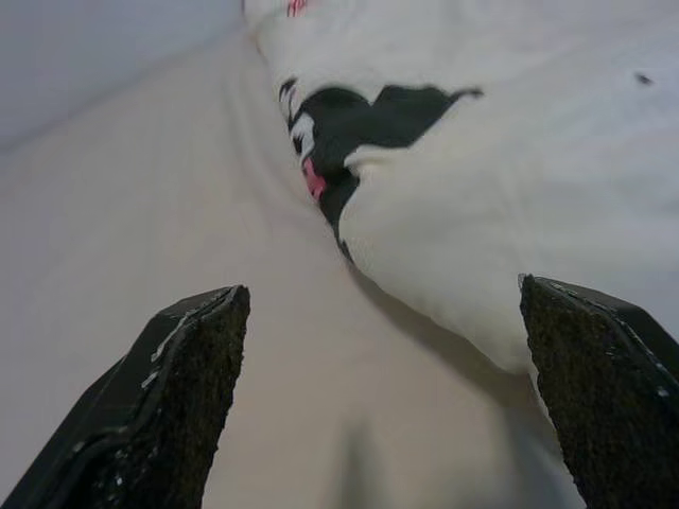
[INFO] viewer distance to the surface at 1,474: 11.7 inches
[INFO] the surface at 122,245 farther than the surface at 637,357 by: 14.3 inches
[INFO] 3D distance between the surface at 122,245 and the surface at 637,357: 17.7 inches
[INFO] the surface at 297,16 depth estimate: 19.8 inches
